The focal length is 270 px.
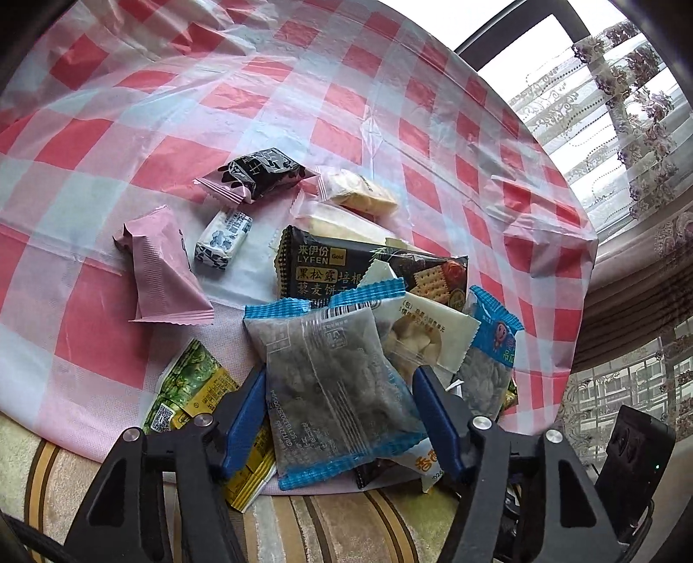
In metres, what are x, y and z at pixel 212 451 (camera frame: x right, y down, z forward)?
(-0.038, 0.044, 0.062)

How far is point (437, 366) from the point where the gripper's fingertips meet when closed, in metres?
0.054

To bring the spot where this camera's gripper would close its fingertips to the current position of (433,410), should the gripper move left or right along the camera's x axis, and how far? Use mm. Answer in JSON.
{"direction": "right", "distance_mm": 33}

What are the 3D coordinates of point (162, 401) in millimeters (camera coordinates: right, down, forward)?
(-73, 42, 85)

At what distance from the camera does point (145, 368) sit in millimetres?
98

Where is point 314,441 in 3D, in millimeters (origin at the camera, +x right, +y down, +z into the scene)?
(-12, 63, 106)

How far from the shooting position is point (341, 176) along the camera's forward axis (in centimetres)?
18.6

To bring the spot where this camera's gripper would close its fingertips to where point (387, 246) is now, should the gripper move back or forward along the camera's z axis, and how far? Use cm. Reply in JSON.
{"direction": "forward", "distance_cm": 2.4}

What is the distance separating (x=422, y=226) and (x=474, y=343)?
138 millimetres

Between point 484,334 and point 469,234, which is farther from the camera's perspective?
point 469,234

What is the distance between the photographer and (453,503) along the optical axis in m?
0.124

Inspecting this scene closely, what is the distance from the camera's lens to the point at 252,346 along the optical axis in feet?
0.428

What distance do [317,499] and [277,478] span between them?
0.024m

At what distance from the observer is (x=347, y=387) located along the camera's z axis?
4.12 inches

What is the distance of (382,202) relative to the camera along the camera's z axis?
19.3 cm

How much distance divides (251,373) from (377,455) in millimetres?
72

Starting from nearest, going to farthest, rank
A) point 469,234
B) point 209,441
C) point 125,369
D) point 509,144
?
point 209,441, point 125,369, point 469,234, point 509,144

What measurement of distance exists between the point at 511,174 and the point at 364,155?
337 mm

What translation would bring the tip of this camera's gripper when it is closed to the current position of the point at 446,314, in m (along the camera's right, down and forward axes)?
(0.059, -0.027, 0.012)

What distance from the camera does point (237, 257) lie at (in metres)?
0.142

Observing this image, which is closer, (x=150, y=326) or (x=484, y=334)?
(x=150, y=326)

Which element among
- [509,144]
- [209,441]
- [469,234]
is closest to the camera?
[209,441]

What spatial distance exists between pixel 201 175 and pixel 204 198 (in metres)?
0.021

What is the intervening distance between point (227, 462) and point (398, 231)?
0.211 meters

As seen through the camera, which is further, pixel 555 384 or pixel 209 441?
pixel 555 384

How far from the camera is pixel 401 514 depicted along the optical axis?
0.110 metres

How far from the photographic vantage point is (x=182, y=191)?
0.135m
